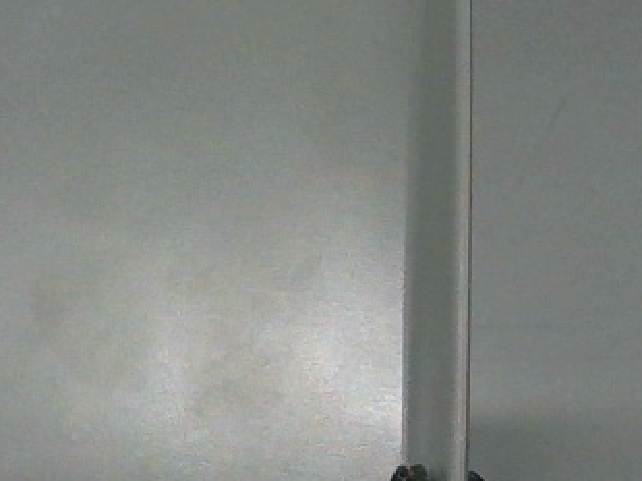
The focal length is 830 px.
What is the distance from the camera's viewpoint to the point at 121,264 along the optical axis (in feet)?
0.39

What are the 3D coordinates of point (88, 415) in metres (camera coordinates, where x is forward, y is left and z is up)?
(0.114, 0.032, -0.024)

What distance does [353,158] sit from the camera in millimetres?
129

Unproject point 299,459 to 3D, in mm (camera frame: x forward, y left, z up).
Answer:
(112, 3, -30)

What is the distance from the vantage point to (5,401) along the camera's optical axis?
11.7 centimetres

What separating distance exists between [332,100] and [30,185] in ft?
0.15

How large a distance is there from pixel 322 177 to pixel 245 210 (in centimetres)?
1.3

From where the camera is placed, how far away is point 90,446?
0.11 m

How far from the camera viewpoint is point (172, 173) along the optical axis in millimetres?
124

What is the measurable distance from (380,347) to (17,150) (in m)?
0.06

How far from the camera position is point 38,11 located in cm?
13.7

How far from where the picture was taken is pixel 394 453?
11.9cm

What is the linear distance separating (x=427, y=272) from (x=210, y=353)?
0.123 feet

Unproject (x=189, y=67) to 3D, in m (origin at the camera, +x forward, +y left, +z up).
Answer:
(0.129, 0.020, 0.026)

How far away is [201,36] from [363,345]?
0.176 feet

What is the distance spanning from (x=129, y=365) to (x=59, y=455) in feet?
0.05

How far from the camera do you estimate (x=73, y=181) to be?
125 millimetres

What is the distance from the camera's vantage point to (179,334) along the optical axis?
0.12m
